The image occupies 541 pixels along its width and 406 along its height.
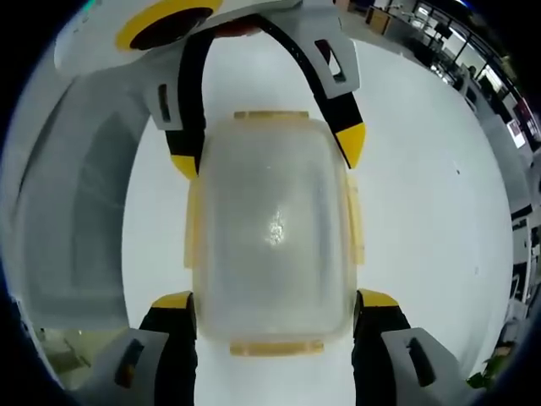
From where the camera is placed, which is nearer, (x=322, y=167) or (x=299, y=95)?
(x=322, y=167)

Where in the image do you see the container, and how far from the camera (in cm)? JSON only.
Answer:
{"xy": [270, 238], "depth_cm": 13.8}

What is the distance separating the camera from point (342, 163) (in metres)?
0.152

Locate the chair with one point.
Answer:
(68, 211)

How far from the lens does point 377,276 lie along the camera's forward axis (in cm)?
16.8

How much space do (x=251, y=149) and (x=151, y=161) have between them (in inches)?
6.21

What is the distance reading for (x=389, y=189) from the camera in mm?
196

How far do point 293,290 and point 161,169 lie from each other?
212 mm

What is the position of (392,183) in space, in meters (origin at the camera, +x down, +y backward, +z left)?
(-0.032, -0.198, -0.157)

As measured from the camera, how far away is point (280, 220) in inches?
5.62

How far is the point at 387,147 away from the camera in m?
0.213

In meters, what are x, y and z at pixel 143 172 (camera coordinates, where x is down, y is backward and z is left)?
(-0.050, -0.197, 0.182)

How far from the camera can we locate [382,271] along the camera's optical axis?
0.170m

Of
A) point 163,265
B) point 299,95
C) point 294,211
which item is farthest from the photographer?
point 299,95

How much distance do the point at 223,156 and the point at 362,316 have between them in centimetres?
15.8

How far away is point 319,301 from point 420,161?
0.872 ft

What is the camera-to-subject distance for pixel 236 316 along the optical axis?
11.3cm

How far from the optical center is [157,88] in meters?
0.072

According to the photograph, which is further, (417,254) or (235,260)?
(417,254)
